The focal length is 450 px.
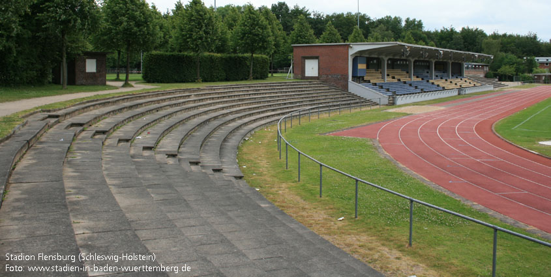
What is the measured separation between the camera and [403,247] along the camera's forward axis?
8.91 meters

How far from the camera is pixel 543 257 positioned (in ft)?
28.1

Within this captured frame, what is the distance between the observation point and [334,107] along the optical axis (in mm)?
39688

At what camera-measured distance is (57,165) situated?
9930mm

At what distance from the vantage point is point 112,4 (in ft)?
107

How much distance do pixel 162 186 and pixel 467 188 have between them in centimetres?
977

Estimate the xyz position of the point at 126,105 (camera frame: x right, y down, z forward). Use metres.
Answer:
(-7.18, -1.57, 21.80)

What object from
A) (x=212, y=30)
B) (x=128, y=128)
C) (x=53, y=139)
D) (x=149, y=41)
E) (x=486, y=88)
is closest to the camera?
(x=53, y=139)

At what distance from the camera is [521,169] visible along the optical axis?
1775 cm

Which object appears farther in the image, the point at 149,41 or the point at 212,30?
the point at 212,30

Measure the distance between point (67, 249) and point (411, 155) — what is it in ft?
55.8

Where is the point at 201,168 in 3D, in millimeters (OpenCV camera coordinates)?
(-2374, 958, 14414)

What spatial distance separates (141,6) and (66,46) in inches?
260

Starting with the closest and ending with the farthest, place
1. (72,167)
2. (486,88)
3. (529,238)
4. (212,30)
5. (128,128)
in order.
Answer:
(529,238), (72,167), (128,128), (212,30), (486,88)

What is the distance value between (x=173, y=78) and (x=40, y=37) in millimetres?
13322

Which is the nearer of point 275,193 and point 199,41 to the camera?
point 275,193

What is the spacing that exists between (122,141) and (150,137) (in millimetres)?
1777

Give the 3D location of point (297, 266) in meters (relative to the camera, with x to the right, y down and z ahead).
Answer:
(0.30, 1.77, 6.23)

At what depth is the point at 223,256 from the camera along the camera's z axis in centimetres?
625

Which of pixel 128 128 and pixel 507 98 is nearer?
pixel 128 128

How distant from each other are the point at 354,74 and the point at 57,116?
1493 inches

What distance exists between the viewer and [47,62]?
29.6 meters

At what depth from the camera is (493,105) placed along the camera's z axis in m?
49.1
